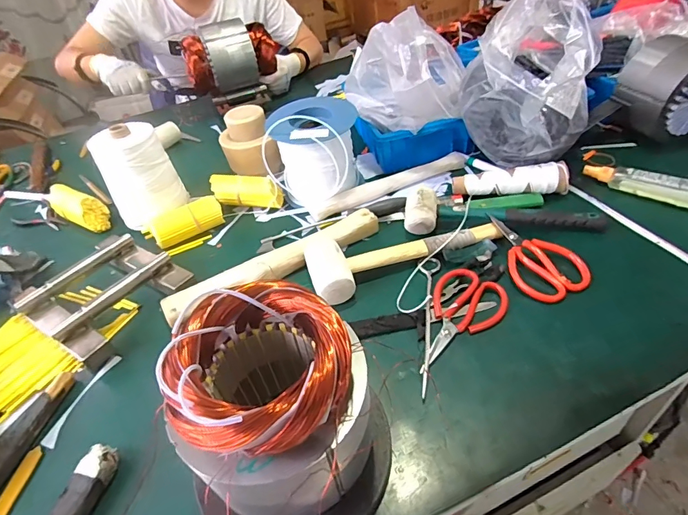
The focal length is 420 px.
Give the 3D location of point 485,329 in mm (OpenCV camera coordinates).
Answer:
(172, 87, 509)

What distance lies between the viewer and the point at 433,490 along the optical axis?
399 millimetres

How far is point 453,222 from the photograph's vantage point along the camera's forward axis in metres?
0.631

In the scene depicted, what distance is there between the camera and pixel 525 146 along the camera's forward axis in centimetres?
62.9

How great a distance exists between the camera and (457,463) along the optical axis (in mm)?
416

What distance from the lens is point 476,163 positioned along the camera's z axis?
751mm

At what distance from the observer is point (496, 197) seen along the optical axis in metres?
0.664

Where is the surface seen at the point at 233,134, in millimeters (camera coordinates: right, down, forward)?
(-200, -224, 760)

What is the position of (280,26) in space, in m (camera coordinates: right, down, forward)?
(-0.181, -0.661, 1.196)

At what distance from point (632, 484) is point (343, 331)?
43.51 inches

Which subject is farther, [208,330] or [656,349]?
[656,349]

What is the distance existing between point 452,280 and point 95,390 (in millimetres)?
475

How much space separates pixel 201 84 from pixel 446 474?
0.973m

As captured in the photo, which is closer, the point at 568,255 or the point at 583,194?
the point at 568,255

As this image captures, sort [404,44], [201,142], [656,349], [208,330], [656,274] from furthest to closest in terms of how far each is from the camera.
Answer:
[201,142], [404,44], [656,274], [656,349], [208,330]

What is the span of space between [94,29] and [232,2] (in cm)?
36.3

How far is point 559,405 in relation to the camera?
1.420ft

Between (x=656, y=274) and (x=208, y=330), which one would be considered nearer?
(x=208, y=330)

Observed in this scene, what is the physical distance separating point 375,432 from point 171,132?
2.718ft

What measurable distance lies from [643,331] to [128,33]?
4.312 ft

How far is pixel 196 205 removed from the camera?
698 mm

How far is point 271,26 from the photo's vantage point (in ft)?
3.915

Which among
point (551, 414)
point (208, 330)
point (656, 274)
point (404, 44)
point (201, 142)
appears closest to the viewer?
point (208, 330)
